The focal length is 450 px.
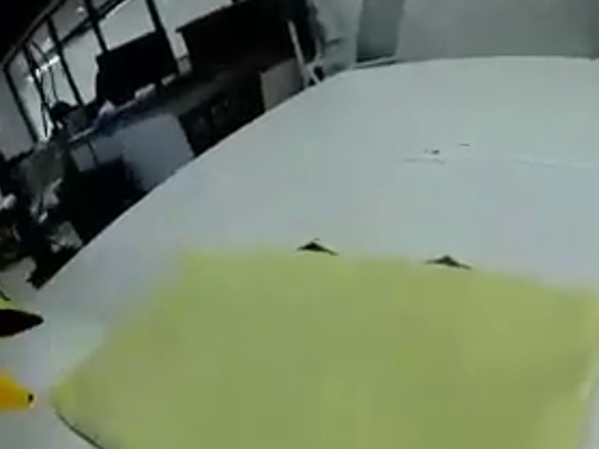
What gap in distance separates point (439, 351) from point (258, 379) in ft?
0.27

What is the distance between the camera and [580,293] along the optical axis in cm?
17.6

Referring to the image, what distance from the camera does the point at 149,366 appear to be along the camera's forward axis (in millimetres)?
223

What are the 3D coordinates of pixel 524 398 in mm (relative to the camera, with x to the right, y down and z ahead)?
(85, 64, 146)

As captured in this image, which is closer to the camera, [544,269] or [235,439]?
[235,439]

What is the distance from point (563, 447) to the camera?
125mm

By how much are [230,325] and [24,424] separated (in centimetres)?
15.2

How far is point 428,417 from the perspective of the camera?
154 millimetres

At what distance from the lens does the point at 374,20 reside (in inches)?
27.75

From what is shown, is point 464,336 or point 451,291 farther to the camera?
point 451,291

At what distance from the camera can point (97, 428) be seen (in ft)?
0.66

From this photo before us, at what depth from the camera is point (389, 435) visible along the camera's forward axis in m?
0.15

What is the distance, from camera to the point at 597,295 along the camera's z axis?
0.565 ft

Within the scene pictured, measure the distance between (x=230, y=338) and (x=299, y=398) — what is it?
5.5 centimetres

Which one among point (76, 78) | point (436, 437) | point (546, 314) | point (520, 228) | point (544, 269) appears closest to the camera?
point (436, 437)

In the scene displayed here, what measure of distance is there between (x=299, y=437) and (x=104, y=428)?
0.11m

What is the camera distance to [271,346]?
20.6 cm

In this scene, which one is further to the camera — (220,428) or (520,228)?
(520,228)

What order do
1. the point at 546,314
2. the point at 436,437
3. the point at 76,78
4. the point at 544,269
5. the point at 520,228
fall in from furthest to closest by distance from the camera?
1. the point at 76,78
2. the point at 520,228
3. the point at 544,269
4. the point at 546,314
5. the point at 436,437

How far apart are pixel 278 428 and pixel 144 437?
7.0cm

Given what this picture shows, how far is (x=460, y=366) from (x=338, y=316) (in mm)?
63

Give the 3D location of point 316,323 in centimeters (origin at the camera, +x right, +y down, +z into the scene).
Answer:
(0.8, 4.6, 20.9)

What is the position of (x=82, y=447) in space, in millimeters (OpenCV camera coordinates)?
(-118, 105, 195)
